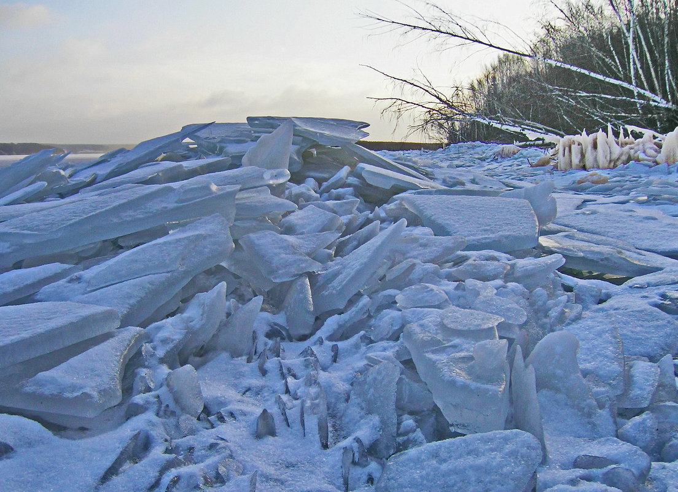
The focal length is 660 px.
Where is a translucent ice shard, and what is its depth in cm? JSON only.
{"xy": [148, 271], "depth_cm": 323.6}
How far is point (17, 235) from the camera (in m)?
3.663
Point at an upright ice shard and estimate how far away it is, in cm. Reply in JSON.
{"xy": [462, 367], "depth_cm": 249.8}
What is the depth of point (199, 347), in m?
2.903
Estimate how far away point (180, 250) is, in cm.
338.9
